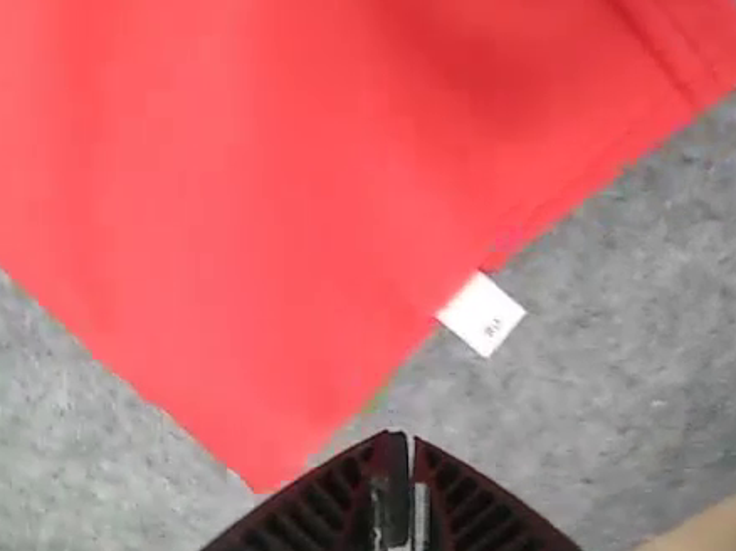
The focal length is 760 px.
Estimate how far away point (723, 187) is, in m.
0.192
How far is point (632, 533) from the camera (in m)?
0.241
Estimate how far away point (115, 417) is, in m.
0.228
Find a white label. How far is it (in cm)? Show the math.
Pixel: (481, 314)
Endpoints: (458, 294), (506, 337)
Span in pixels = sqrt((506 - 458)^2 + (337 - 294)^2) = 64 px
Real span ≈ 1.9 cm
Depth = focal length * real span / span in pixels = 760 * 1.9 / 64 = 22.6 cm
